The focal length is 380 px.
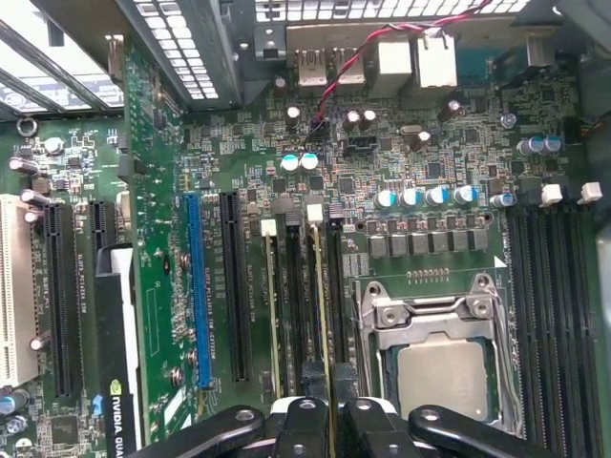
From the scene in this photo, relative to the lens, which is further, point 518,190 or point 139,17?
point 518,190

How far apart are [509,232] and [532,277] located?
26 mm

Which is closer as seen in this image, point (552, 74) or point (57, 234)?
point (57, 234)

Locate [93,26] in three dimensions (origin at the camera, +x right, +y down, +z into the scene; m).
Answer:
(-0.063, -0.063, 0.112)

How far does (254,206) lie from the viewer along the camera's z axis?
7.36 inches

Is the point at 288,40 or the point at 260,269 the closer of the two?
the point at 288,40

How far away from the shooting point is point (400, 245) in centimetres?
18.5

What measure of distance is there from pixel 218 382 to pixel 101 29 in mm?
153

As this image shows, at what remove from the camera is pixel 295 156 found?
7.19 inches

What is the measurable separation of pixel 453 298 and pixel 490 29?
12.6 centimetres

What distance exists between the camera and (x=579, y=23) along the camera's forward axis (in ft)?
0.492

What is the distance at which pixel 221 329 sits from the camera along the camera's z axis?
185 millimetres

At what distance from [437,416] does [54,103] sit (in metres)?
0.198

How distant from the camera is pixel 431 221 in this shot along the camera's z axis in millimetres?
191

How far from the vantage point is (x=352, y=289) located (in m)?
0.189

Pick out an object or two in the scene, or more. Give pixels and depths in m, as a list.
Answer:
- processor socket (439, 354): 0.183 m

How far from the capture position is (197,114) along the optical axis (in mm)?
188

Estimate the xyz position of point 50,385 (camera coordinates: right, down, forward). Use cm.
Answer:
(-12.2, 7.3, 18.0)
